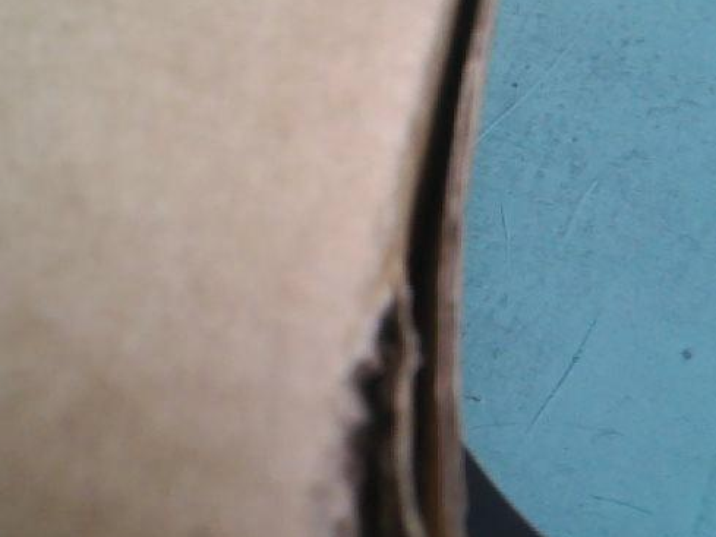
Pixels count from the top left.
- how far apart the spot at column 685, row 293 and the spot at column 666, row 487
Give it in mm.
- I'd say 66 mm.
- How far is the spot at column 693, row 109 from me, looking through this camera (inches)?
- Depth: 11 in.
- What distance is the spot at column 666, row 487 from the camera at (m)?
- That's 0.23 m.
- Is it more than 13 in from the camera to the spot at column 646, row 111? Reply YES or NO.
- NO
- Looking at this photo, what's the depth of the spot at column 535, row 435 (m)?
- That's 0.23 m.
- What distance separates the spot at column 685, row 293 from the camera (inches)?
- It's about 10 in away.
